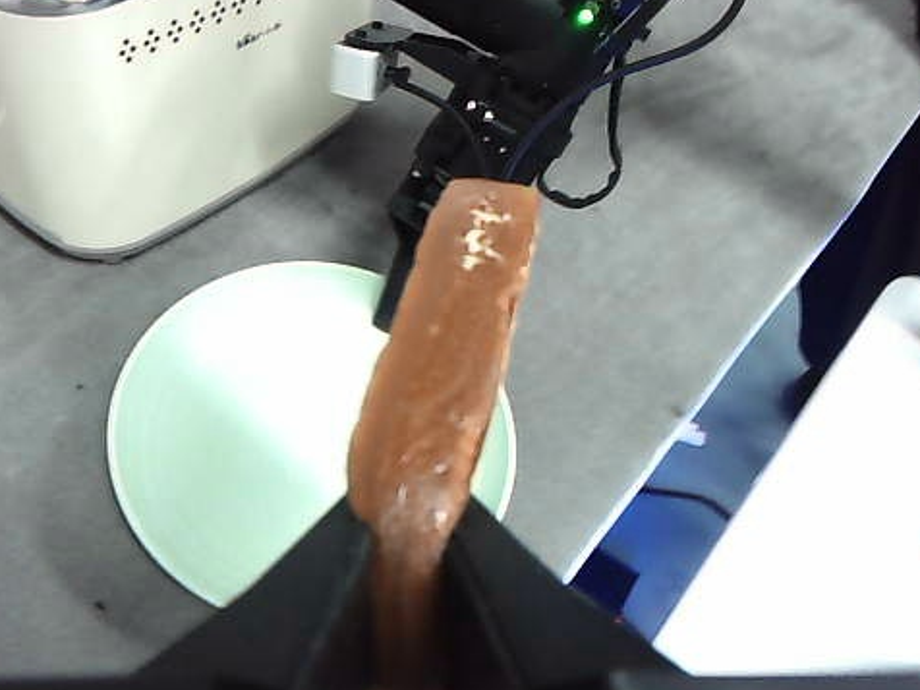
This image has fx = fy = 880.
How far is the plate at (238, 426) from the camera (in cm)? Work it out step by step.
Real size ≈ 18.2 cm
Edges: (189, 588), (277, 263)
Size in the image = √((277 - 189)² + (588 - 263)²) = 337 px
Depth = focal length · real size / size in the image = 880 · 18.2 / 337 = 47.5 cm
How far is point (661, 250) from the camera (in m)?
0.58
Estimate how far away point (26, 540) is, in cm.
41.7
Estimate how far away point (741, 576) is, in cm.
44.1
